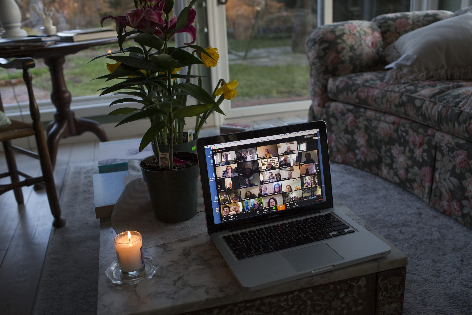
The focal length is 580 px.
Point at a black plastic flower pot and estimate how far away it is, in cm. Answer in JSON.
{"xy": [173, 193], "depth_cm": 126.1}
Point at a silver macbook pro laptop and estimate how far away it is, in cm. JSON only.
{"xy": [277, 206], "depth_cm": 126.1}
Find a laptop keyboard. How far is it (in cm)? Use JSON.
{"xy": [286, 235], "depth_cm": 119.4}
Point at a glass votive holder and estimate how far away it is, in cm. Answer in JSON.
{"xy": [130, 253], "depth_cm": 110.3}
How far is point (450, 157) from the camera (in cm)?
185.6
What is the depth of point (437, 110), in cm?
188.5
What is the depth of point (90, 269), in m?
1.740
